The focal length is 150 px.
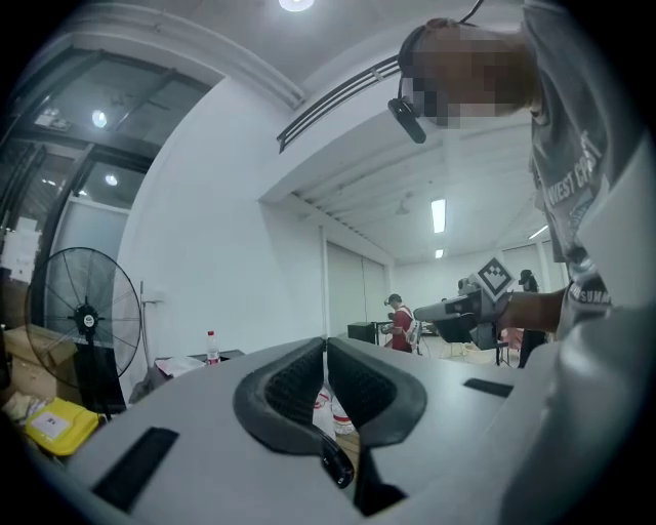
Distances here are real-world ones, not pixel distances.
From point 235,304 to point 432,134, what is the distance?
248.1 centimetres

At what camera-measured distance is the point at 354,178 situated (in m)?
1.767

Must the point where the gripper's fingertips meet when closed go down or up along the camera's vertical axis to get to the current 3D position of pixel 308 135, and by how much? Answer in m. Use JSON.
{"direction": "up", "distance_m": 1.281}

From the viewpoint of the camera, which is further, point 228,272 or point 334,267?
point 334,267

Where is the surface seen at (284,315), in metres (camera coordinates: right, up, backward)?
(-0.474, -0.605, -1.713)

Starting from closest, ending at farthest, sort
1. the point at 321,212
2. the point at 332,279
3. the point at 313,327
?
the point at 313,327 → the point at 321,212 → the point at 332,279

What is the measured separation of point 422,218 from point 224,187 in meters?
3.097

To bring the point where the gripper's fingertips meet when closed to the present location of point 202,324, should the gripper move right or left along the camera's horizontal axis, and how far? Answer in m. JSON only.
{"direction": "left", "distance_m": 1.033}

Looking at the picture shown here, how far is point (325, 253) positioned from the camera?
96.05 inches

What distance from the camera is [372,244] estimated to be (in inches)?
153.94

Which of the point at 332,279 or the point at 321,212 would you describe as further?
the point at 332,279

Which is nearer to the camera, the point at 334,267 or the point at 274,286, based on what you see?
the point at 274,286

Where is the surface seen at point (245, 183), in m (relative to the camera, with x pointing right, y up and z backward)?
(-0.914, 0.921, -1.543)

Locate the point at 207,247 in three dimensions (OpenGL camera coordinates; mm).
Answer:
(-1046, 139, -1179)

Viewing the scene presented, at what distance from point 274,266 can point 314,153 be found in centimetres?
122.6

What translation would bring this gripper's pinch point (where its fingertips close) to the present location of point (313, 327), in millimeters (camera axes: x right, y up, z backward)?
(-176, -835, -1925)

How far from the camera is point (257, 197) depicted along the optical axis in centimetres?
166.1

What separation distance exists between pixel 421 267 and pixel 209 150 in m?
5.839

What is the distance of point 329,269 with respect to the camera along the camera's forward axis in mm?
2790

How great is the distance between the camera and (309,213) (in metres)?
2.193

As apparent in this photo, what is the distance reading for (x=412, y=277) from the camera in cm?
483.3

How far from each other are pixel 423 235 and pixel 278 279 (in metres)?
3.271

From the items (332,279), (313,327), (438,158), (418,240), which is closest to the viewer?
(438,158)

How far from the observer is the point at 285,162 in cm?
139.6

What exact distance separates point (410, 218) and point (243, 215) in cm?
269.7

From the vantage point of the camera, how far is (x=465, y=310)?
200 mm

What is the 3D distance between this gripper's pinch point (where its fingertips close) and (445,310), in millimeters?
224
